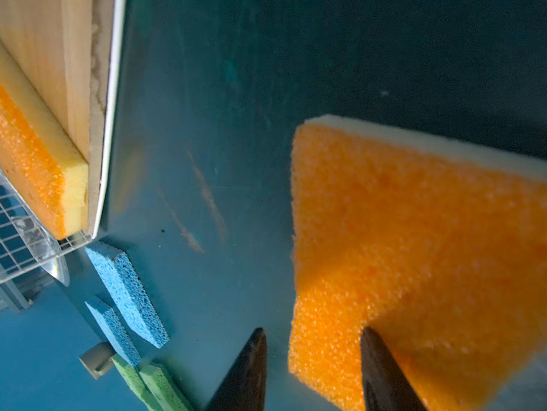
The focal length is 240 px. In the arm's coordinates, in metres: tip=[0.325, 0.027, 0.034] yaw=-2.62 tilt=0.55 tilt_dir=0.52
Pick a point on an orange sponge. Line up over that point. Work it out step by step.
Orange sponge: at (457, 243)
Going straight down, the gripper lands at: (318, 318)
Offset right in the picture ≈ 0.040 m
Offset up in the picture ≈ 0.049 m
Picture right, in the arm's axes = (cos(yaw), sin(yaw)) = (cos(-2.62), sin(-2.62)) = (-0.867, -0.498)
Picture up, in the arm's axes = (-sin(yaw), cos(yaw)) = (0.498, -0.867)
Move = offset right × picture right + offset up × picture up = 0.040 × (-0.867, -0.498) + 0.049 × (0.498, -0.867) = (-0.010, -0.062) m
Target = tip + move = (0.325, 0.027) + (-0.010, -0.062) = (0.315, -0.035) m
Distance to move = √((-0.010)² + (-0.062)²) = 0.063 m
Lined up to begin with (within 0.02 m)? 0.063 ≥ 0.02, so no
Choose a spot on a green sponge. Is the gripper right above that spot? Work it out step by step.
Green sponge: at (175, 405)
Going straight down, the gripper lands at: (318, 318)
Offset right in the picture ≈ -0.246 m
Offset up in the picture ≈ -0.344 m
Picture right, in the arm's axes = (cos(yaw), sin(yaw)) = (cos(-2.62), sin(-2.62)) = (-0.867, -0.498)
Picture up, in the arm's axes = (-sin(yaw), cos(yaw)) = (0.498, -0.867)
Move = offset right × picture right + offset up × picture up = -0.246 × (-0.867, -0.498) + (-0.344) × (0.498, -0.867) = (0.042, 0.421) m
Target = tip + move = (0.325, 0.027) + (0.042, 0.421) = (0.367, 0.448) m
Distance to move = √(0.042² + 0.421²) = 0.423 m
Lined up (within 0.02 m)? 0.423 ≥ 0.02, so no
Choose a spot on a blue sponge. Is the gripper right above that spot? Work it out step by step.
Blue sponge: at (110, 260)
Going straight down, the gripper lands at: (318, 318)
Offset right in the picture ≈ -0.236 m
Offset up in the picture ≈ -0.073 m (measured parallel to the ground, though from here the point appears above the landing spot)
Picture right, in the arm's axes = (cos(yaw), sin(yaw)) = (cos(-2.62), sin(-2.62)) = (-0.867, -0.498)
Picture up, in the arm's axes = (-sin(yaw), cos(yaw)) = (0.498, -0.867)
Move = offset right × picture right + offset up × picture up = -0.236 × (-0.867, -0.498) + (-0.073) × (0.498, -0.867) = (0.168, 0.181) m
Target = tip + move = (0.325, 0.027) + (0.168, 0.181) = (0.493, 0.208) m
Distance to move = √(0.168² + 0.181²) = 0.247 m
Lined up (within 0.02 m)? 0.247 ≥ 0.02, so no
